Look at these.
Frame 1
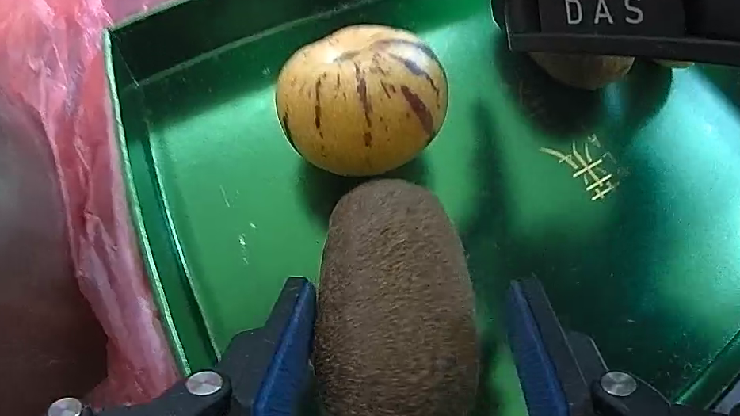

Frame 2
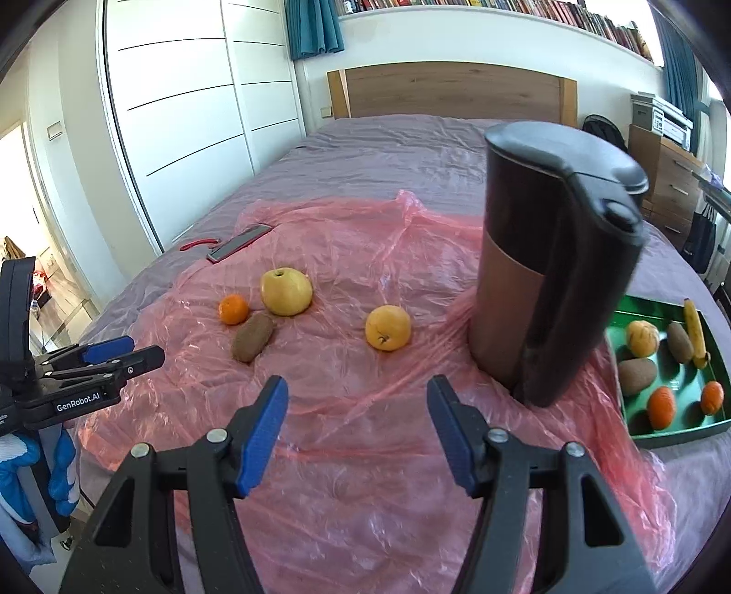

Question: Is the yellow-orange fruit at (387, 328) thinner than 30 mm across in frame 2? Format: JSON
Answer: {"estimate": false}

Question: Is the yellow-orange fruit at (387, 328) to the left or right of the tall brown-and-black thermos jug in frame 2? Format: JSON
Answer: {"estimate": "left"}

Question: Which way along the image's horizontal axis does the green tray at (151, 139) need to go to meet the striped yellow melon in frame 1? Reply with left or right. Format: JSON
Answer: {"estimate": "right"}

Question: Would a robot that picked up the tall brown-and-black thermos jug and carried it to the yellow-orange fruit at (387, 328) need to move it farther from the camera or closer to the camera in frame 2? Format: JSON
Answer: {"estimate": "farther"}

